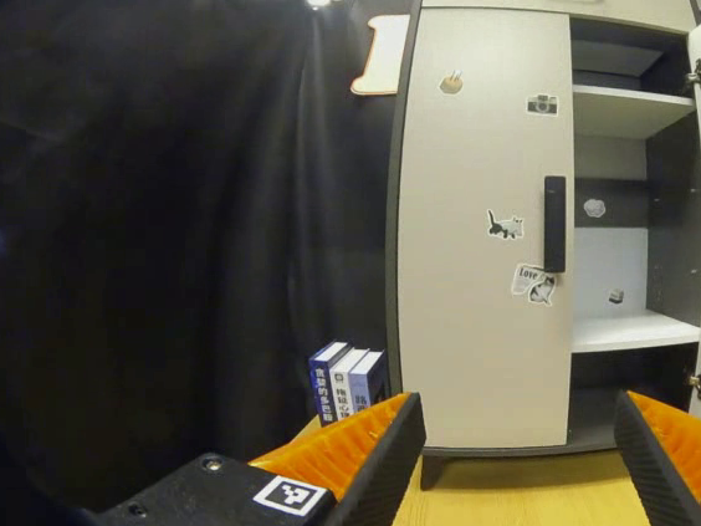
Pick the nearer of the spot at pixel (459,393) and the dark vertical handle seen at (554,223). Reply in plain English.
Of the spot at pixel (459,393) and the dark vertical handle seen at (554,223), the lower depth value goes to the dark vertical handle seen at (554,223).
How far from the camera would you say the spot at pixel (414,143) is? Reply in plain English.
The estimated depth of the spot at pixel (414,143) from the camera is 54.0 cm.
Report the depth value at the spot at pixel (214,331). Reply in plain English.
The distance from the camera to the spot at pixel (214,331) is 81.7 cm.
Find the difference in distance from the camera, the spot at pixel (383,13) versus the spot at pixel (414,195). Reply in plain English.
Compared with the spot at pixel (414,195), the spot at pixel (383,13) is farther from the lens by 49.0 cm.
